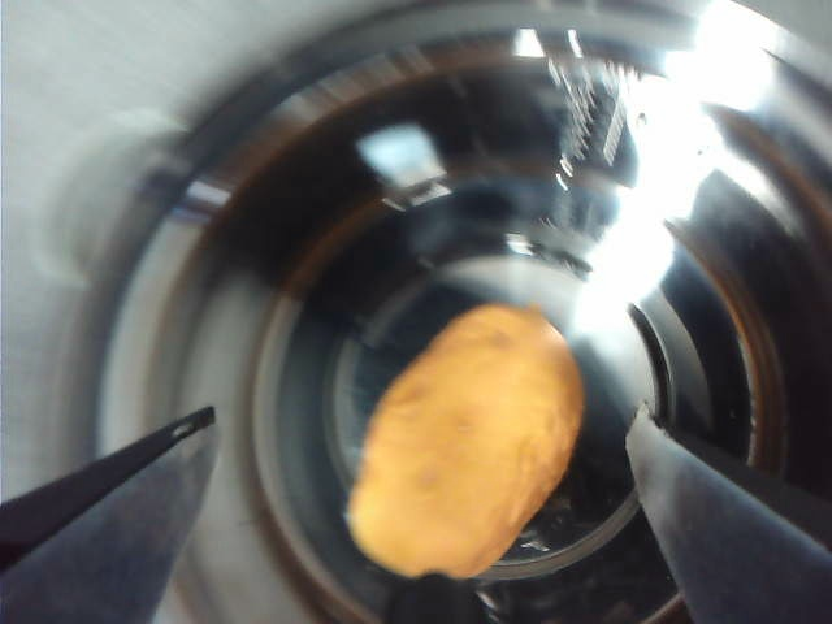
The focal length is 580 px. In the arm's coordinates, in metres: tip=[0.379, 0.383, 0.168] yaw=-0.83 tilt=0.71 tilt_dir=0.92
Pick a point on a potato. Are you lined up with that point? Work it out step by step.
Potato: pixel (472, 434)
Where the gripper would land if lowered vertically: (443, 441)
Error right in the picture ≈ 0.008 m
Error up in the picture ≈ 0.002 m
Picture right, in the arm's axes = (cos(yaw), sin(yaw)) = (cos(-0.83), sin(-0.83)) = (0.675, -0.738)
Picture up, in the arm's axes = (-sin(yaw), cos(yaw)) = (0.738, 0.675)
Move = error right * picture right + error up * picture up = 0.008 * (0.675, -0.738) + 0.002 * (0.738, 0.675) = (0.007, -0.005) m
New position = tip + move = (0.379, 0.383) + (0.007, -0.005) = (0.386, 0.378) m
Length of the move = sqrt(0.007^2 + (-0.005)^2) = 0.009 m
Lined up (within 0.02 m)? 0.009 < 0.02, so yes
